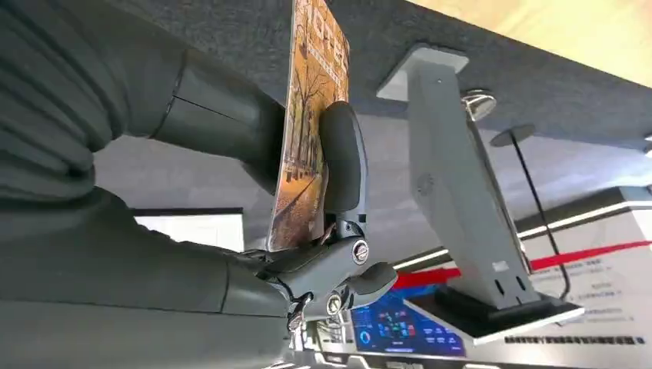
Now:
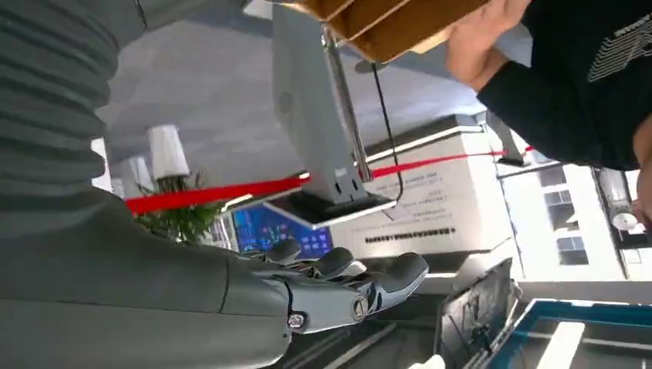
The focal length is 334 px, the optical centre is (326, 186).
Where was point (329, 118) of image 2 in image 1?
[480, 200]
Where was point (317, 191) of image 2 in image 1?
[472, 289]
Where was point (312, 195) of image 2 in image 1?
[465, 294]
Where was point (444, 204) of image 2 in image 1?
[619, 302]
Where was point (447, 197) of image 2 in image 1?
[622, 292]
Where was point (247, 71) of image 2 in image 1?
[375, 152]
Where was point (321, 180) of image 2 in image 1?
[477, 276]
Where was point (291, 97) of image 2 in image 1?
[433, 177]
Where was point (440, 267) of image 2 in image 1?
out of view
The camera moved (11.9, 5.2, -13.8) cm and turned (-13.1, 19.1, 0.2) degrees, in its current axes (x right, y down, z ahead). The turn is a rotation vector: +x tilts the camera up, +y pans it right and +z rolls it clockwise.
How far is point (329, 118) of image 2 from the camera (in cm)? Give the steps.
Same point in image 1: (480, 200)
Lens distortion: small
With the camera's turn undone = (480, 200) rotated by (13.1, -19.1, -0.2) degrees = (360, 124)
Shift in x = 360 - 329 = 31 px
Pixels from centre = 360 - 326 = 34 px
Depth = (focal length * move right - pixels from centre * move ahead) / shift = (334 * 11.9 - 34 * (-13.8)) / 31 = (3974.6 - (-469.2)) / 31 = 4443.8 / 31 = 143.3 cm
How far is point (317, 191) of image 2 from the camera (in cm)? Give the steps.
Same point in image 1: (472, 289)
Lens distortion: small
With the camera's turn undone = (472, 289) rotated by (13.1, -19.1, -0.2) degrees = (349, 204)
Shift in x = 349 - 317 = 32 px
Pixels from centre = 349 - 326 = 23 px
Depth = (focal length * move right - pixels from centre * move ahead) / shift = (334 * 11.9 - 23 * (-13.8)) / 32 = (3974.6 - (-317.4)) / 32 = 4292 / 32 = 134.1 cm
